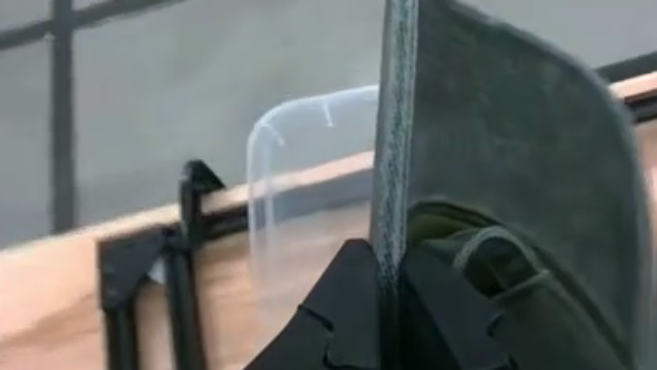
Looking through the camera, point [285, 297] is about 0.46 m away.
The estimated depth of point [21, 273] from the camera is 0.51 m.
From where the picture was taken, point [127, 101] is about 1.64 m away.
The estimated depth of point [246, 206] from the camera is 0.49 m.
The distance between the lens and point [234, 55] is 1.63 m.
The camera sees point [338, 47] at a depth of 1.57 m.
